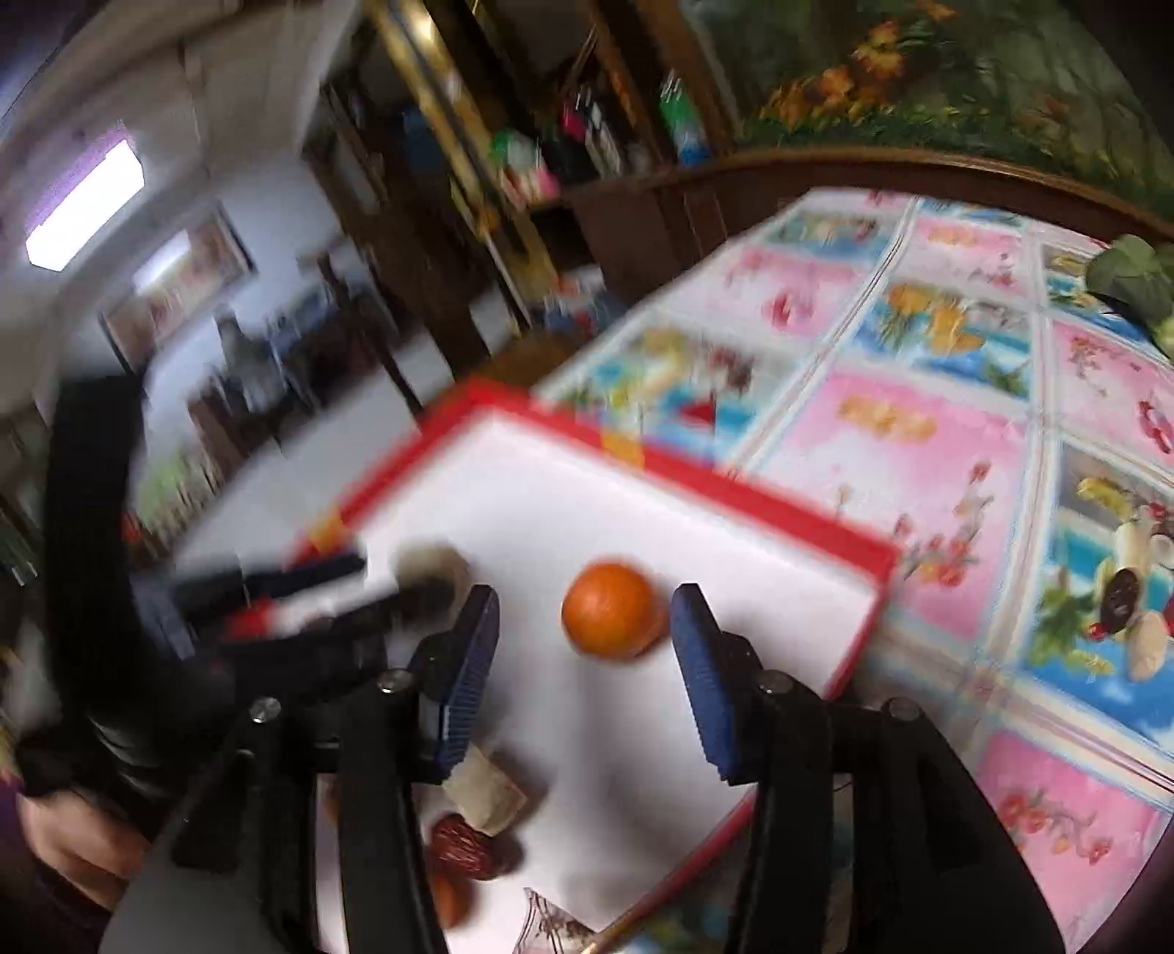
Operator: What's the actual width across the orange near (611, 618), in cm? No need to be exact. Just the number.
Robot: 3
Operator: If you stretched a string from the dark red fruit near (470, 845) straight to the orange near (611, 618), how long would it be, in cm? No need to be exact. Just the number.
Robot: 9
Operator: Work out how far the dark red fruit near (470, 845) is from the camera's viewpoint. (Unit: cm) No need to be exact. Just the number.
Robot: 10
